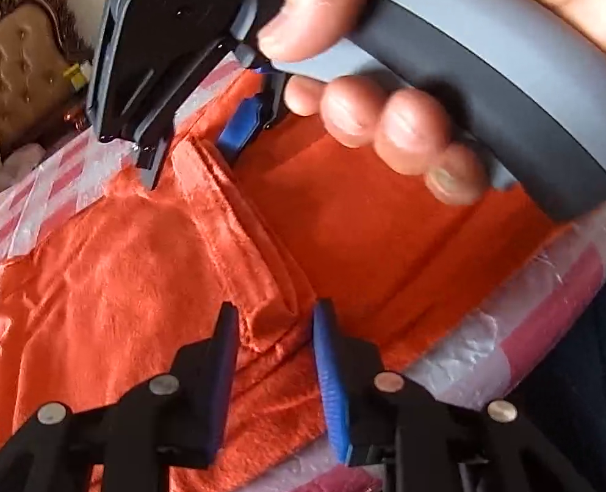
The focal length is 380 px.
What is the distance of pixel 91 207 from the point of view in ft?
0.78

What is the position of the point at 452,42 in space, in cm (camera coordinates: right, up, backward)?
(3.3, 4.4, -6.9)

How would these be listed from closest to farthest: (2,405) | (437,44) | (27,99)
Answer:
(437,44) < (2,405) < (27,99)

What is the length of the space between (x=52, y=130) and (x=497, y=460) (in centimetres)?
167.9

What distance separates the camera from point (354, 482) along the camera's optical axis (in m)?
0.10

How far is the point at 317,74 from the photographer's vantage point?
10.5 cm

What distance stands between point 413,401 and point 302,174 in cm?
13.2

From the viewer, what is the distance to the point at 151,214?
20.2 centimetres

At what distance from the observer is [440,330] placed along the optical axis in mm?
108

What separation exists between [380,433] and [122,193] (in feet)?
0.73

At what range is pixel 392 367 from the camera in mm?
106

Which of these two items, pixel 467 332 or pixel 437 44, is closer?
pixel 437 44

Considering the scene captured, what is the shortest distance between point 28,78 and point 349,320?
5.355 feet

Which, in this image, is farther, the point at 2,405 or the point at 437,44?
the point at 2,405

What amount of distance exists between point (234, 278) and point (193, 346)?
0.05m

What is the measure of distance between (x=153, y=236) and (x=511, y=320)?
16.8cm

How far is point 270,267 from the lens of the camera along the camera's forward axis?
0.14 m

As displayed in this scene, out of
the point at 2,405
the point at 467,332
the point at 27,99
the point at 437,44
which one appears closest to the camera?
the point at 437,44

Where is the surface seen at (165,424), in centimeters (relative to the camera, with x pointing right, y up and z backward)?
(-2.8, -3.8, -6.9)

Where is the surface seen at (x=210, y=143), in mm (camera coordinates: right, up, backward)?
(-57, 64, -223)

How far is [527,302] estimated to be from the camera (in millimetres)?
110

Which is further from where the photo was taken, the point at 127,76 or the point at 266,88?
the point at 266,88

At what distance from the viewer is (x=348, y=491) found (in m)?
0.10
